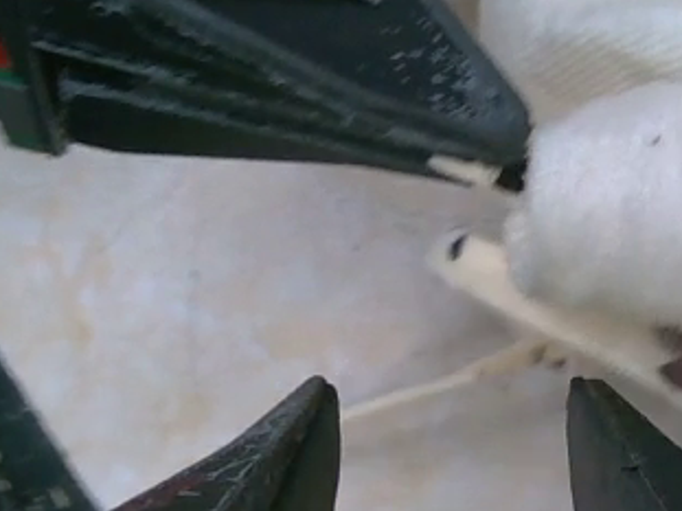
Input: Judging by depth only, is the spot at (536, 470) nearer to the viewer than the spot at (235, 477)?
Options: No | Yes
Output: No
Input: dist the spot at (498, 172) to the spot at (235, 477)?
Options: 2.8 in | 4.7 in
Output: 2.8 in
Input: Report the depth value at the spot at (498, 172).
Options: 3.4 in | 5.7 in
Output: 5.7 in
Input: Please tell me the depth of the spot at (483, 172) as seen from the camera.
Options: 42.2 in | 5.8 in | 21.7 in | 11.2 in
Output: 5.8 in
